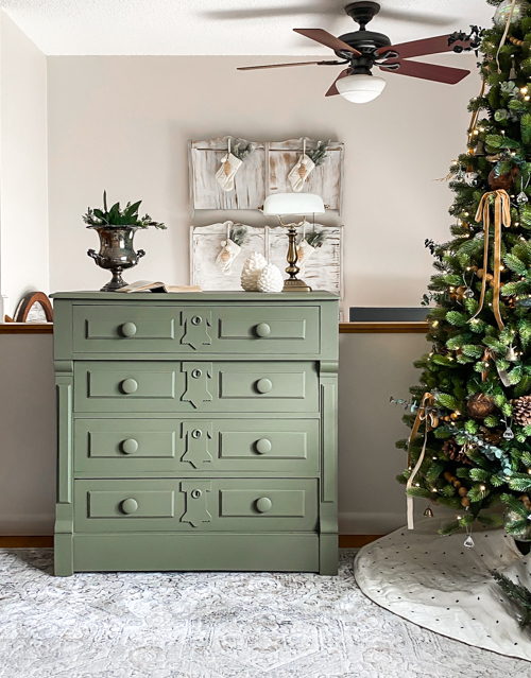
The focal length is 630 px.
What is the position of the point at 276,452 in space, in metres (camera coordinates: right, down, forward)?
(0.04, 0.41, 2.28)

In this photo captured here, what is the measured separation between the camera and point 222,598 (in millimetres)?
2100

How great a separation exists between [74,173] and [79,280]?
0.81 meters

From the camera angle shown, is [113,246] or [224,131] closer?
[113,246]

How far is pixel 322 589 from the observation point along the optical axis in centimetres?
217

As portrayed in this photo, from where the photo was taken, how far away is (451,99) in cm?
481

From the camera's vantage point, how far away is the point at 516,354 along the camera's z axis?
1839 mm

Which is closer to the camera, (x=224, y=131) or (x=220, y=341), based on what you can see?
(x=220, y=341)

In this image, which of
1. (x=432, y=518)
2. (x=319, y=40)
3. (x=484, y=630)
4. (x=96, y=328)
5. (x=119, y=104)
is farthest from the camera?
(x=119, y=104)

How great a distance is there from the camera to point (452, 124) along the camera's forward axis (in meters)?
4.83

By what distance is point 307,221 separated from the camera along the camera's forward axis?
4.86m

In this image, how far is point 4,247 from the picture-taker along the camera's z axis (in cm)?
380

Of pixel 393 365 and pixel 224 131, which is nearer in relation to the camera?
pixel 393 365

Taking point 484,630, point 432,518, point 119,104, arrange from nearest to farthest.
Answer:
1. point 484,630
2. point 432,518
3. point 119,104

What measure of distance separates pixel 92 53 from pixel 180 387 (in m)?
3.44

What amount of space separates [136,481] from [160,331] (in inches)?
21.6

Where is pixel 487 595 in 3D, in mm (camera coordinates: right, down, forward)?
(682, 787, 1933)

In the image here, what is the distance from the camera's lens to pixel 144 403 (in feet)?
7.45

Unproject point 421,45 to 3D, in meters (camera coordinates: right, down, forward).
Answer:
(0.80, -1.51, 3.24)

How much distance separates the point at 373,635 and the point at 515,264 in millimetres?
1160

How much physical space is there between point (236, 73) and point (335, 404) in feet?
11.1

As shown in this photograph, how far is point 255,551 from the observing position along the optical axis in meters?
2.29

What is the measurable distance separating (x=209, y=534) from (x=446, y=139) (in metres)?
3.75
